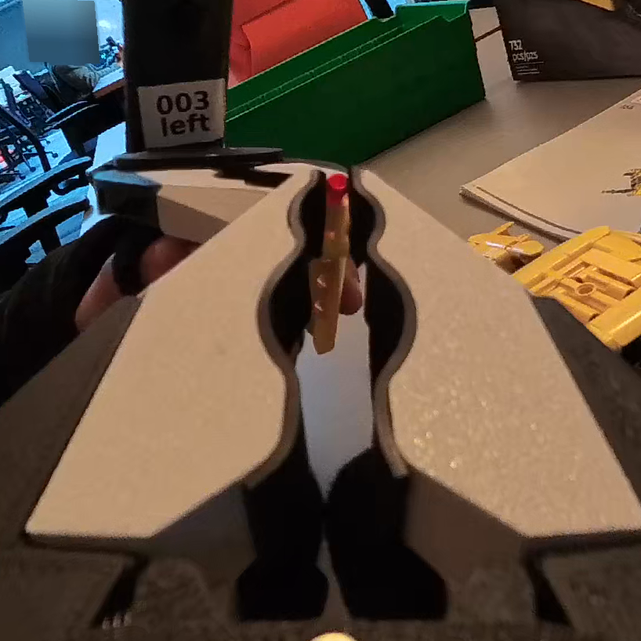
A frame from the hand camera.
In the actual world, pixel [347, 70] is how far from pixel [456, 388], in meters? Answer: 0.571 meters
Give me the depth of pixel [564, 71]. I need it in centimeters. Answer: 57.8 centimeters
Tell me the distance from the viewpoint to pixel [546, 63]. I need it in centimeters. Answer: 58.9 centimeters
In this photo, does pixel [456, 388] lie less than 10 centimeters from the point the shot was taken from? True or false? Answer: True
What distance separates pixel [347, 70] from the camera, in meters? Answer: 0.591 meters
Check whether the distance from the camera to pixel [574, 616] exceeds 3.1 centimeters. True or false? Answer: True
